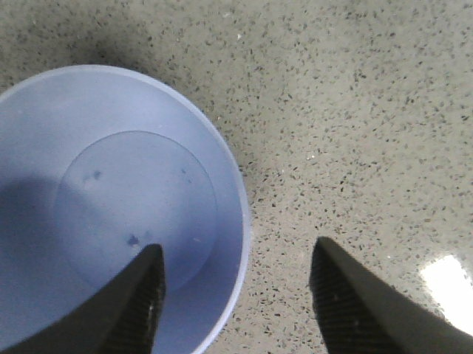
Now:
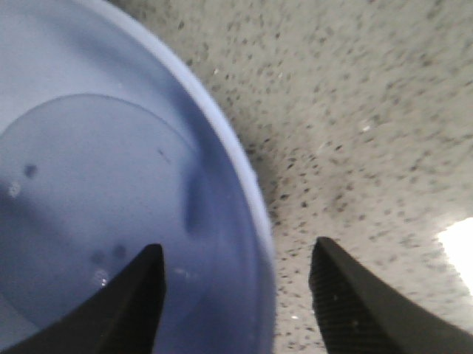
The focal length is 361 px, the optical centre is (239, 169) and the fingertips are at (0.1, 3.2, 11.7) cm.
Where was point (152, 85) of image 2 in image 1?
[183, 127]
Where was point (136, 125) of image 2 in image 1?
[166, 151]
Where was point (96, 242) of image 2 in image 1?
[133, 228]
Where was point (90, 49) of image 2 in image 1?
[142, 104]
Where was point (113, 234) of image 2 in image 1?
[145, 221]
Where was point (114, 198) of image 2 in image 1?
[148, 198]
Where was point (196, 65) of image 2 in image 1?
[206, 114]
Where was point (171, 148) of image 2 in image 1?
[188, 166]
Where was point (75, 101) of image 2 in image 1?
[127, 135]
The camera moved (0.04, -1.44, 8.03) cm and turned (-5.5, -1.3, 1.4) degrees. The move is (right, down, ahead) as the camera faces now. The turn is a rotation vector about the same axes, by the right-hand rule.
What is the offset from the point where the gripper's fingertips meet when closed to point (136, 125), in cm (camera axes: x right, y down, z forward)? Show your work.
In image 1: (166, 151)
Lens distortion: small
With the camera's turn undone = (166, 151) rotated by (5.5, 1.3, -1.4) degrees = (173, 118)
Shift in x = 173 − 136 = 37 px
Pixels from centre = 173 − 239 = -66 px
Depth = (focal length × move right − pixels from centre × move ahead) / shift = (361 × 0.04 − (-66) × 8.03) / 37 = (14.44 − (-529.98)) / 37 = 544.42 / 37 = 14.7 cm
Right of the camera = (x − centre x) × depth / focal length = (136 − 239) × 14.7 / 361 = -4.2 cm
Down from the camera = (y − centre y) × depth / focal length = (125 − 169) × 14.7 / 361 = -1.8 cm
From the fingertips = (right, down, depth) − fingertips = (-4.2, -1.8, 14.7) − (0.1, 3.2, 11.7) = (-4.3, -5.0, 3.0) cm
Would the fingertips close on that exact spot? no
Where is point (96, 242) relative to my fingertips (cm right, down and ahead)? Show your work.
In image 1: (133, 228)
Lens distortion: small
With the camera's turn undone = (133, 228) rotated by (5.5, 1.3, -1.4) degrees = (144, 195)
Shift in x = 144 − 96 = 48 px
Pixels from centre = 144 − 239 = -95 px
Depth = (focal length × move right − pixels from centre × move ahead) / shift = (361 × 0.04 − (-95) × 8.03) / 48 = (14.44 − (-762.85)) / 48 = 777.29 / 48 = 16.2 cm
Right of the camera = (x − centre x) × depth / focal length = (96 − 239) × 16.2 / 361 = -6.4 cm
Down from the camera = (y − centre y) × depth / focal length = (242 − 169) × 16.2 / 361 = 3.3 cm
From the fingertips = (right, down, depth) − fingertips = (-6.4, 3.3, 16.2) − (0.1, 3.2, 11.7) = (-6.5, 0.1, 4.5) cm
Would the fingertips close on that exact spot? no
